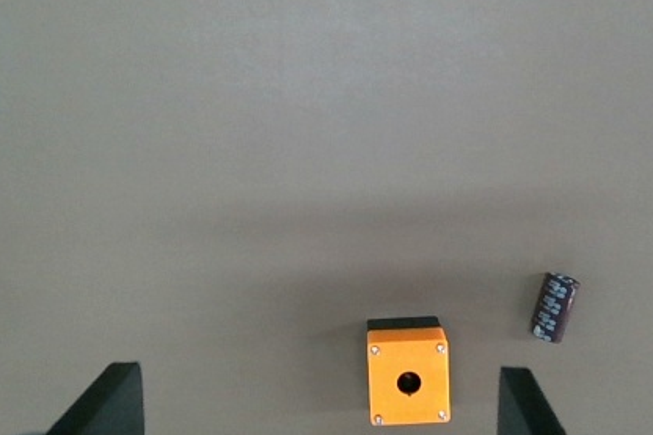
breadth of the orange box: 7.1 centimetres.
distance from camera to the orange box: 54.6 centimetres.
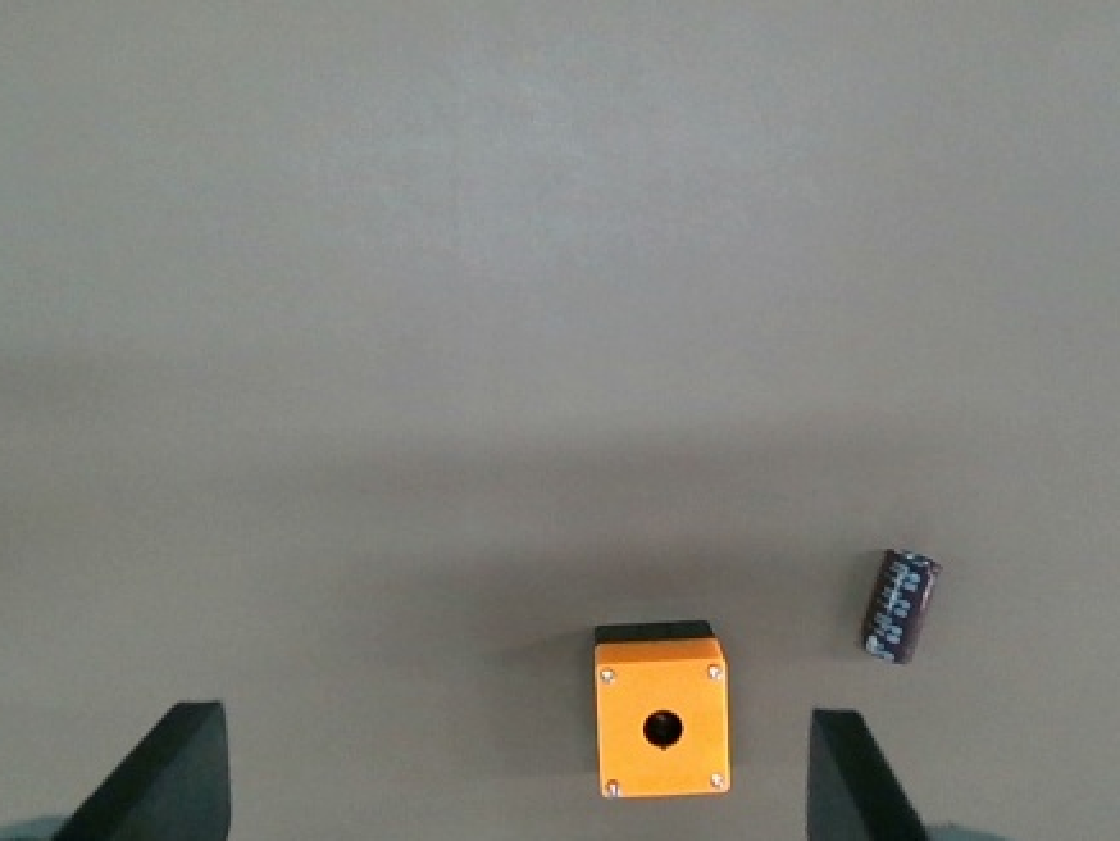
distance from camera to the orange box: 54.7 centimetres.
